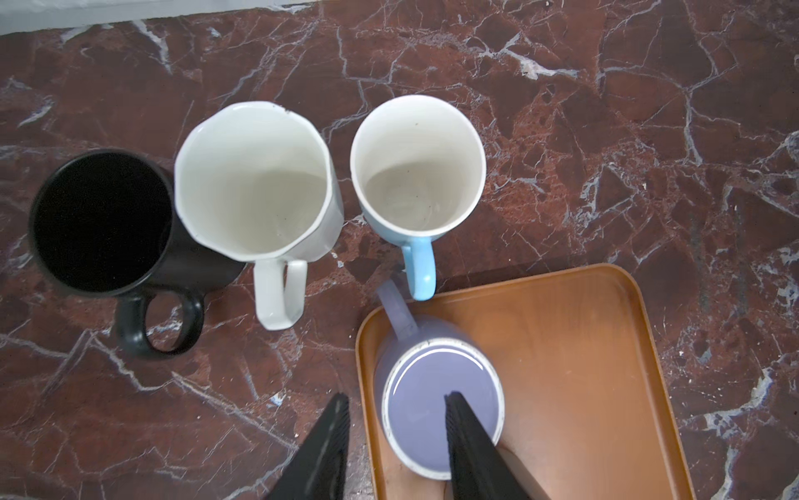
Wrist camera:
Q1. Suppose the picture is rotated 180 degrees. Which side of the gripper would the stubby black handle then be on, left or right?
A1. Right

Q2. Would the claim 'the white mug at (x=256, y=184) sits to the left of the purple mug at (x=431, y=361) from the camera's view' be a mistake?
A2. No

Q3. Seen from the camera, would moving leftward make the gripper's sideways miss of the white mug at (x=256, y=184) worse?
A3. No

Q4. Would shoving the stubby black handle rightward bring it closer to the middle of the picture?
A4. Yes

Q5. Copying the photo's arrangement of the purple mug at (x=431, y=361) and the black mug at (x=112, y=243) onto a shelf, which side would the purple mug at (x=431, y=361) occupy, right or left?
A5. Right

